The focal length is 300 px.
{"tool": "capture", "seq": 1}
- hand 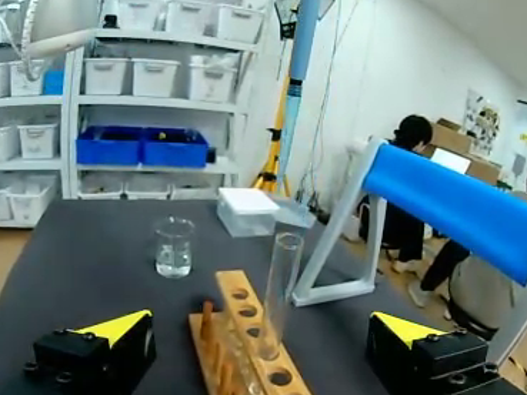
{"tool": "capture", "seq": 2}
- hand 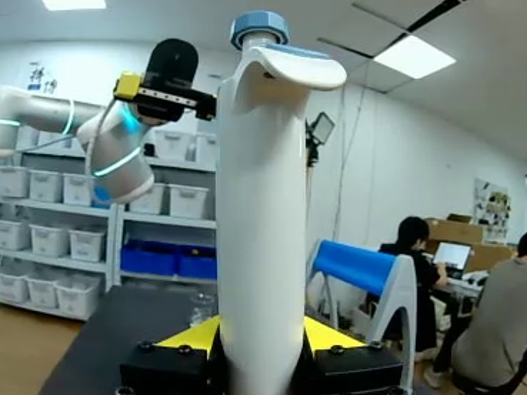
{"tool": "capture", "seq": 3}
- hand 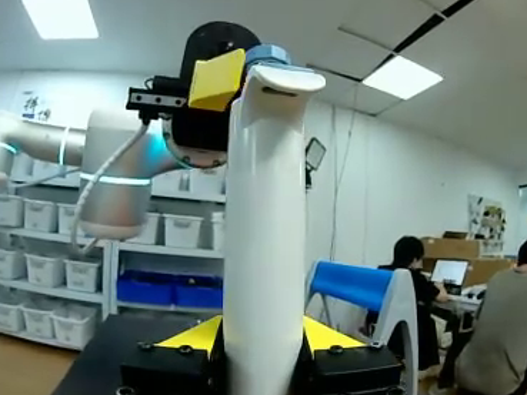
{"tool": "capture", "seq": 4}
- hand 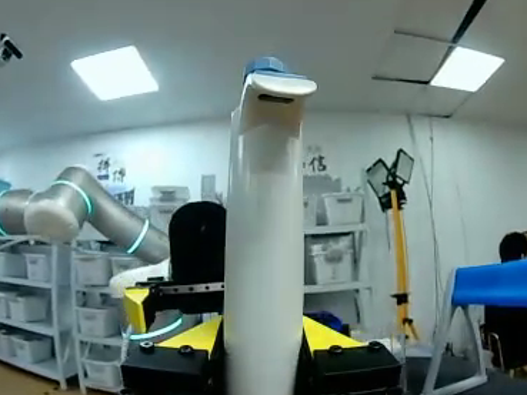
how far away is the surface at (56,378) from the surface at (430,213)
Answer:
about 386.5 centimeters
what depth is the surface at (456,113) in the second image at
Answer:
about 333.6 centimeters
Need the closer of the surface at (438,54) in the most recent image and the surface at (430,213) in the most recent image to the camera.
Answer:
the surface at (438,54) in the most recent image
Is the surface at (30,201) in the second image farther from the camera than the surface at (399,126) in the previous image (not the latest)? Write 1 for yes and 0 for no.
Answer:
0
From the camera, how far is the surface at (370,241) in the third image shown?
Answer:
about 316.4 centimeters
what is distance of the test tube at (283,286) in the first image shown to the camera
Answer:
about 21.8 centimeters
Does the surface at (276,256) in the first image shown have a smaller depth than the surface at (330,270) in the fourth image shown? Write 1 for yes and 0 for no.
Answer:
1
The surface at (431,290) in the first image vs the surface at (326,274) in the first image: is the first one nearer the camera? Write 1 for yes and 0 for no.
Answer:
0
